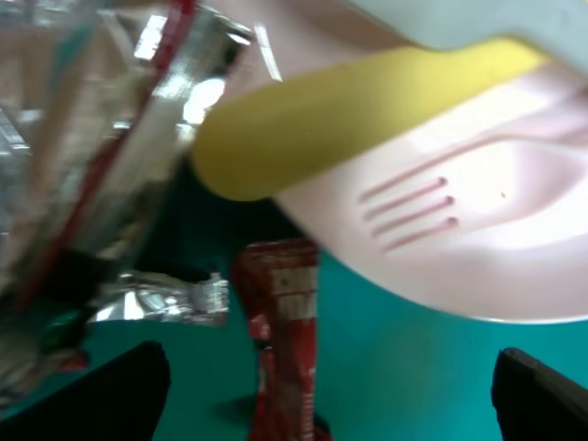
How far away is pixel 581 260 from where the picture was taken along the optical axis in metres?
0.113

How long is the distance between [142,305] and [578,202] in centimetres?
13.4

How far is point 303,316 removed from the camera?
10.3 cm

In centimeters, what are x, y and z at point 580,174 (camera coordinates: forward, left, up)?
(10.6, -8.2, 1.3)

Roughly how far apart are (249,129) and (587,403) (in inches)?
3.10

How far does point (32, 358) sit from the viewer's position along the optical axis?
85 millimetres

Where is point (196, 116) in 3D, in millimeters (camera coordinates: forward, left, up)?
(85, 20, 22)

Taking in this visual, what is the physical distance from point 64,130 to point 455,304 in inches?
3.84

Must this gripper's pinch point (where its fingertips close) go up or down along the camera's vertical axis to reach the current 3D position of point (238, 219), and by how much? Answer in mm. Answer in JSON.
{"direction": "up", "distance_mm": 34}

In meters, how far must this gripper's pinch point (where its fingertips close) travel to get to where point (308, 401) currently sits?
0.021

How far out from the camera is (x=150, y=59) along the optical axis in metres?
0.079

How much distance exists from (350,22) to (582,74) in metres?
0.059

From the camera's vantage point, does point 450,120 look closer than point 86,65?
No

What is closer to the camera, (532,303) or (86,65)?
(86,65)

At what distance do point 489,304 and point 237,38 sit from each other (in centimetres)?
9.3

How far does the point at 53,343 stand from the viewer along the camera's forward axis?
87 mm

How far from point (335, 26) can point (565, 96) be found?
67 mm

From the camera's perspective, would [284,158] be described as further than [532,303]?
No

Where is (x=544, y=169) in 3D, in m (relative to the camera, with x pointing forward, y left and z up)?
(0.107, -0.071, 0.015)

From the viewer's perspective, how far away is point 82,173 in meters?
0.079

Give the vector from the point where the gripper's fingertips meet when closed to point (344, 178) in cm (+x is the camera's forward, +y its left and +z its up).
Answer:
(1.2, -0.6, 4.5)

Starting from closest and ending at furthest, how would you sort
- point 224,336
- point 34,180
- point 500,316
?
point 34,180
point 500,316
point 224,336

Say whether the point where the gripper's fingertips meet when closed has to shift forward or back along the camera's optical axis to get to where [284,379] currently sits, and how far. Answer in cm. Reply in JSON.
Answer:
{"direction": "forward", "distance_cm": 1.9}

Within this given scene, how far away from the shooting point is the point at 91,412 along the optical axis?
7.0cm

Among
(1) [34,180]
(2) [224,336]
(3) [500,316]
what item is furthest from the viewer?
(2) [224,336]

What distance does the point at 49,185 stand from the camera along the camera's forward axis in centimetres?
7.8

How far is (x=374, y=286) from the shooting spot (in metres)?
0.125
